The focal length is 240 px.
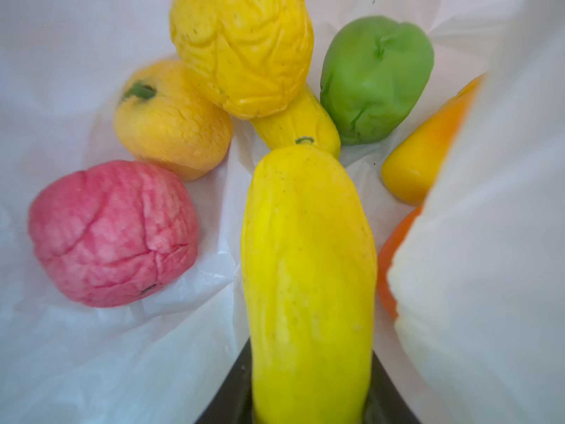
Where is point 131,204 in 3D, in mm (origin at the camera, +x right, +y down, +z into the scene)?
(-66, -4, 113)

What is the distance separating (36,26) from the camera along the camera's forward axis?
0.845ft

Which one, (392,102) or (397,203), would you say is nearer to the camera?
(392,102)

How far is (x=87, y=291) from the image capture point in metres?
0.11

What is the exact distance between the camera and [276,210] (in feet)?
0.23

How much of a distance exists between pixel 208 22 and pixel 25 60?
0.26 meters

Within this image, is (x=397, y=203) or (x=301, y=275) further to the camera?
(x=397, y=203)

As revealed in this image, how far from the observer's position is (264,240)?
0.07 m

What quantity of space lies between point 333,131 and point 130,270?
13.0 centimetres

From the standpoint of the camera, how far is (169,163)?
0.15m

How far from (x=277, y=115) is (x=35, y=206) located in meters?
0.12

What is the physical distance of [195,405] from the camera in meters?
0.14

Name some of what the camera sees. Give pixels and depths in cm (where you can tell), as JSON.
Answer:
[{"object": "green fruit", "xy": [374, 77], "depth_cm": 12.7}, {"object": "long yellow fruit", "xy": [308, 256]}, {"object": "wrinkled pink fruit", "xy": [113, 234], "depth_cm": 10.9}]

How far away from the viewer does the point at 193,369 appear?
141mm

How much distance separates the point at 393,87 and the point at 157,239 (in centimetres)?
14.4

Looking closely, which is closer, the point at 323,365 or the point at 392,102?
the point at 323,365

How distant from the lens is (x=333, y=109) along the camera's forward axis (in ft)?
0.49

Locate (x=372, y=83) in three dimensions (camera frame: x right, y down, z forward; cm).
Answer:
(5.1, -6.8, 12.8)
